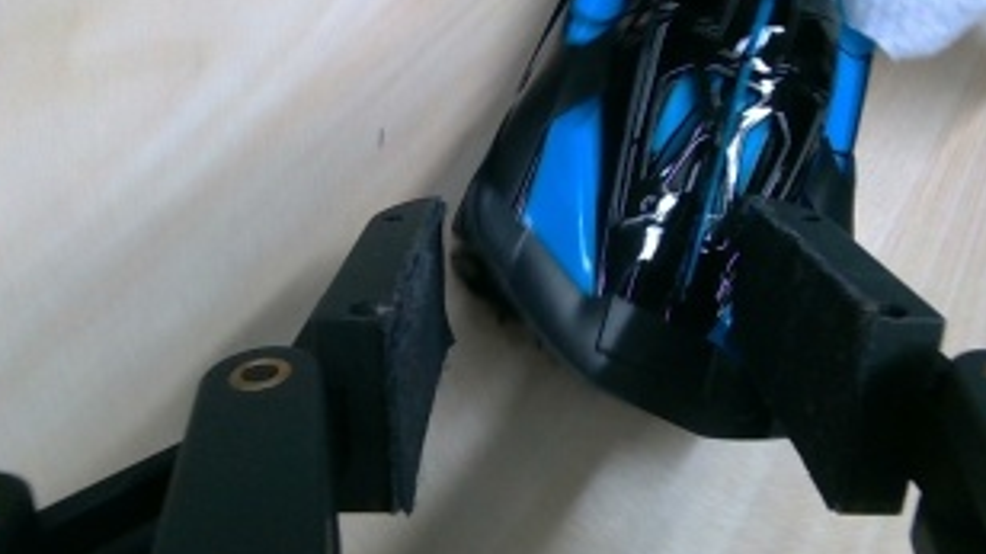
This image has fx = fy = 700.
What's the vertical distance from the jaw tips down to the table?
0.8 inches
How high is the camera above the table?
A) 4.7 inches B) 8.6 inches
A) 4.7 inches
